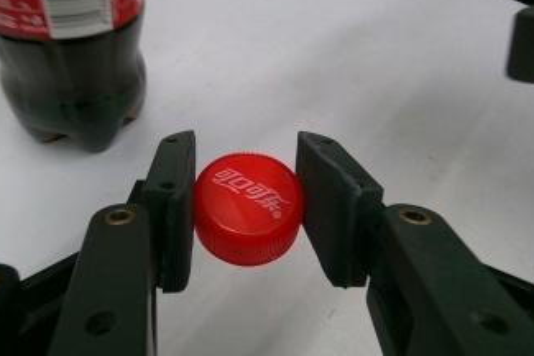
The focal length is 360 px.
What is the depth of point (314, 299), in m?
0.141
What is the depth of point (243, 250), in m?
0.085
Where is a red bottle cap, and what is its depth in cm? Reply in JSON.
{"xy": [248, 207], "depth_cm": 8.7}
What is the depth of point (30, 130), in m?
0.159
